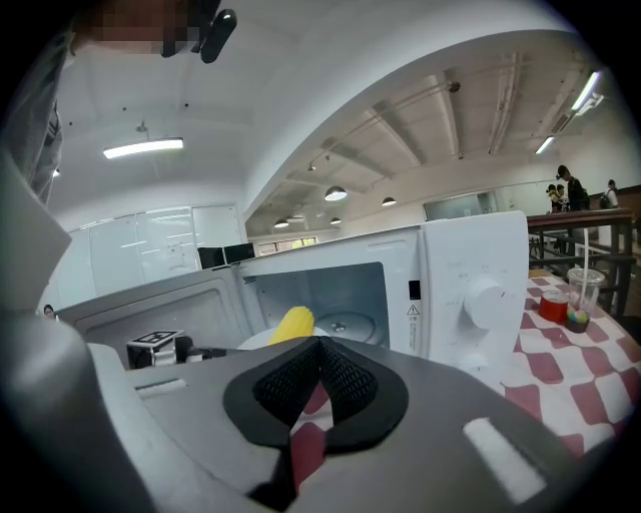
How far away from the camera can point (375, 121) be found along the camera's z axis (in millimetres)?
2466

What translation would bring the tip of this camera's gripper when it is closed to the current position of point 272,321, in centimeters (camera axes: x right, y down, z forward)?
(-11.6, 10.4, 25.4)

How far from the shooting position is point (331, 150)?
3.279 m

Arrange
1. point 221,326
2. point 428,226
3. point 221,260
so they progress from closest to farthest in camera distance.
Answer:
point 428,226
point 221,326
point 221,260

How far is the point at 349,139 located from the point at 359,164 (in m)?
1.053

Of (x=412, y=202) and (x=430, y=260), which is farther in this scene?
(x=412, y=202)

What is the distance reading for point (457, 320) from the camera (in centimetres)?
10.3

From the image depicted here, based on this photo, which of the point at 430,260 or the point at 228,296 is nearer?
the point at 430,260

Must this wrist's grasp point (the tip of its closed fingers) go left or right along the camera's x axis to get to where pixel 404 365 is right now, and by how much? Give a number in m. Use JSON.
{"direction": "right", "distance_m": 0.048}

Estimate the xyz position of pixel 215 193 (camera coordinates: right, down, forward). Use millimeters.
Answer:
(-2197, -1368, 2642)

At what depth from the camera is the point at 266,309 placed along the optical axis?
35.2cm

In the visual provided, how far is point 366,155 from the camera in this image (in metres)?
3.818

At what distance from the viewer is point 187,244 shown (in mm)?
2306

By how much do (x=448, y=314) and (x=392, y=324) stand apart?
0.069 metres

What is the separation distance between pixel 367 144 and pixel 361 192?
2.223 metres

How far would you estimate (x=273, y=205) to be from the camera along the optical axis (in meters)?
4.952

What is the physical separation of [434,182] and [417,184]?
0.591 meters

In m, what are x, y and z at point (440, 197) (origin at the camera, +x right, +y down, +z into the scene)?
(3.965, -2.055, 4.086)

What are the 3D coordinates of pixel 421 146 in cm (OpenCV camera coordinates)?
(297.0, -335.3, 340.2)

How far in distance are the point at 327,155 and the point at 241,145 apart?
199.4cm

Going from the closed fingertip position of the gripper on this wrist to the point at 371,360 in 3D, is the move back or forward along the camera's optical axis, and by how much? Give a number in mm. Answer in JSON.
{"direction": "back", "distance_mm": 37}

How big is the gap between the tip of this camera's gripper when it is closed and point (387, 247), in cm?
11.2

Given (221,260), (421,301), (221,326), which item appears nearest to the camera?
(421,301)

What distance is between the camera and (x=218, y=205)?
2.708 m

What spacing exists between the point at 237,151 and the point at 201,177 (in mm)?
992

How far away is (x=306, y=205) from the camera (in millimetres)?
5565

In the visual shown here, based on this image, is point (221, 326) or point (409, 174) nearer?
point (221, 326)
